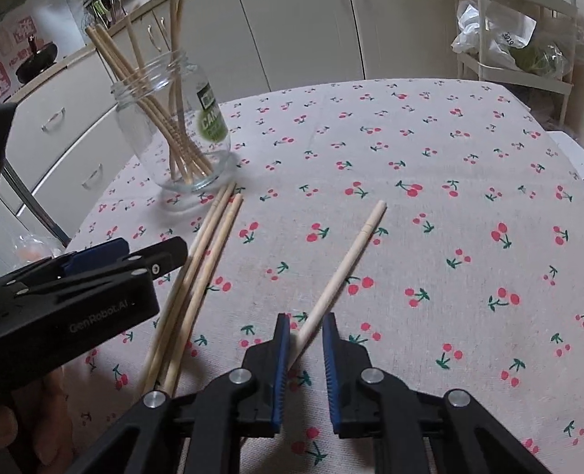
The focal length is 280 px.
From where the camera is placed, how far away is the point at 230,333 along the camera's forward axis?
14.3cm

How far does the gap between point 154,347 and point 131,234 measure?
13.0 centimetres

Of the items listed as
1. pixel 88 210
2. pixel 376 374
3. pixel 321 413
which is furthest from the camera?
pixel 88 210

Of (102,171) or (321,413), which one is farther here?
(102,171)

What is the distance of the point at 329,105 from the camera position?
0.284m

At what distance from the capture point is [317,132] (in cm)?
25.0

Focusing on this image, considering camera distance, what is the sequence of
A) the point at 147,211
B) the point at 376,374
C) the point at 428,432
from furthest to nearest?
the point at 147,211, the point at 376,374, the point at 428,432

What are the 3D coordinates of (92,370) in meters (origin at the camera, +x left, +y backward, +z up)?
(0.145, -0.144, -0.092)

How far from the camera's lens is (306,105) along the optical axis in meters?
0.296

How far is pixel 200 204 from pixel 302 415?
180 mm

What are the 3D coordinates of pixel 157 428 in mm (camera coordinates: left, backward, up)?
(35, -52, -47)

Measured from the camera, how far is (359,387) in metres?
0.071

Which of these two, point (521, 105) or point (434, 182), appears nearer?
point (434, 182)

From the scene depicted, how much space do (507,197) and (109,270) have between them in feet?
0.759

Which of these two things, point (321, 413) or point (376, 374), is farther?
point (321, 413)

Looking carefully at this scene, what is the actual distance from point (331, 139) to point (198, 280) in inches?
6.43

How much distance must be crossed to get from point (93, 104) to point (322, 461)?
4.843ft

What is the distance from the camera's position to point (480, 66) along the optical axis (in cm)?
54.5

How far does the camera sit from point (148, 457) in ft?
0.137

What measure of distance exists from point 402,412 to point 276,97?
35.9 centimetres

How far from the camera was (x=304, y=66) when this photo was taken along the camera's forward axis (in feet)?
3.025

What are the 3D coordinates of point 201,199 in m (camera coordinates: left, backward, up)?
(0.077, -0.229, 0.032)

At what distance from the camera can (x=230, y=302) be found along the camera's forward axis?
155 millimetres
